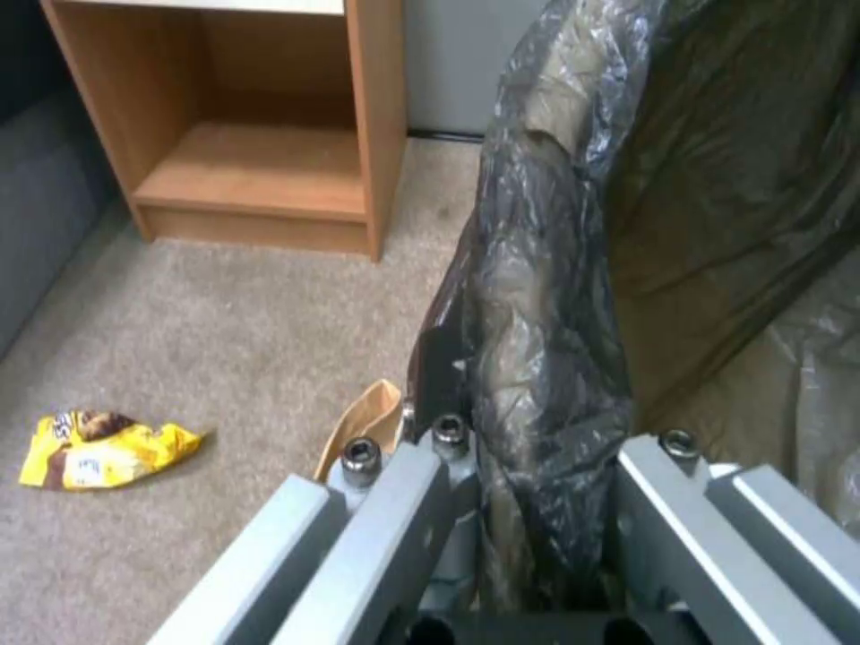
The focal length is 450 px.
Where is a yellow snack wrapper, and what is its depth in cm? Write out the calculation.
Pixel: (81, 449)
Opposite edges: (30, 448), (186, 455)
Span in pixels = sqrt((186 - 30)**2 + (455 - 448)**2) = 156 px
Real span ~ 16.6 cm
Distance = focal length * real span / span in pixels = 450 * 16.6 / 156 = 47.9 cm
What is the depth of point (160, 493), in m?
0.474
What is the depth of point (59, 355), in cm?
57.9
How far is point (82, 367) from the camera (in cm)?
56.9
